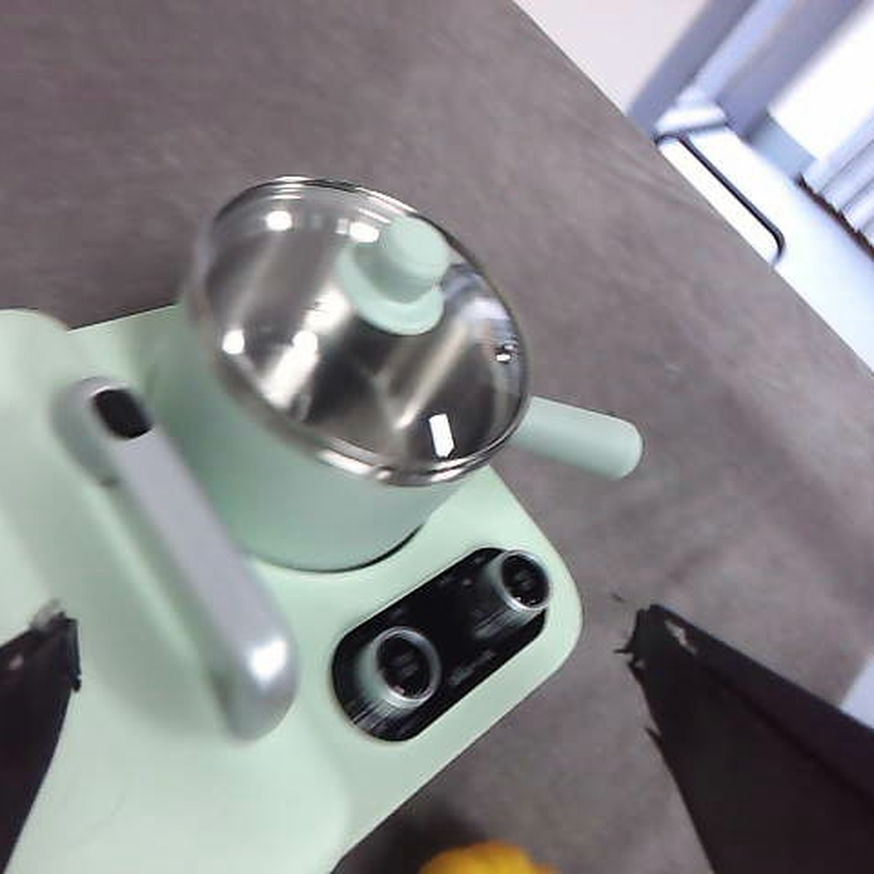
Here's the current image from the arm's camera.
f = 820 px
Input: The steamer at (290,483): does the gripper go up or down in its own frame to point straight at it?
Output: Down.
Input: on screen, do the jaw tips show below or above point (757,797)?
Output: Above.
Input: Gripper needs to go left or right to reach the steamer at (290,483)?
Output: Left.
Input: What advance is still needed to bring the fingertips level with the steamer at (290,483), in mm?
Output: 188mm.
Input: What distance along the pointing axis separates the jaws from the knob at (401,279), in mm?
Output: 221mm.
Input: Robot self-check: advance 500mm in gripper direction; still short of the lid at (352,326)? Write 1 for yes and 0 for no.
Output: 0
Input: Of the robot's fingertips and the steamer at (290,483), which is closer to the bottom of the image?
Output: The robot's fingertips.
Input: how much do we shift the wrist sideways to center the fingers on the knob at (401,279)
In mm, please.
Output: Right 16mm.
